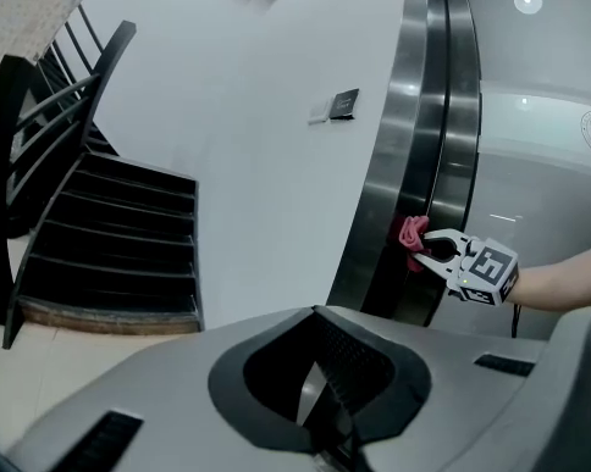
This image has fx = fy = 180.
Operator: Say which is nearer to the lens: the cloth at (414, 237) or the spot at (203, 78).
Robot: The cloth at (414, 237)
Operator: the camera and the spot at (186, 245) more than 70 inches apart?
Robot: No
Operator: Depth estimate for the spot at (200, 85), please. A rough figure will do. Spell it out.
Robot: Seventy-three inches
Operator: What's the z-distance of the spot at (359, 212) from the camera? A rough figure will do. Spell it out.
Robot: Thirteen inches
